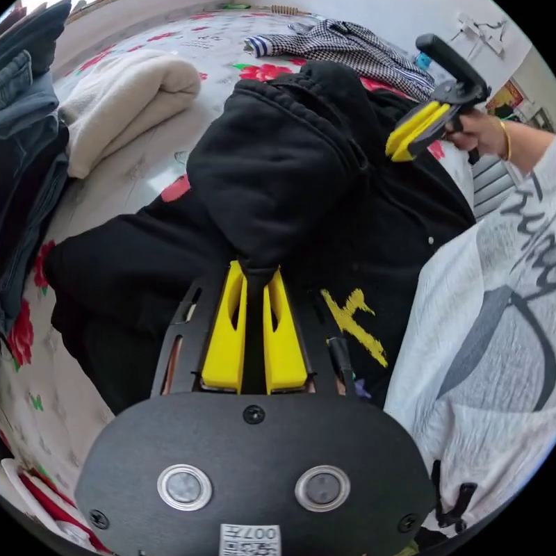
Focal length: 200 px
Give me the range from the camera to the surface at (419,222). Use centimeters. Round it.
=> About 26 cm.
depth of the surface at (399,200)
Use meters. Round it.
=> Maybe 0.25 m.
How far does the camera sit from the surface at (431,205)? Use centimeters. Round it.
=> That's 26 cm.
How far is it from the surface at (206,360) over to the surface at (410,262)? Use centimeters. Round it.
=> 29 cm
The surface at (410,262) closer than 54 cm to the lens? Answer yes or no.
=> yes
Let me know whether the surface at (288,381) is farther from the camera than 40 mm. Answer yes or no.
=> yes
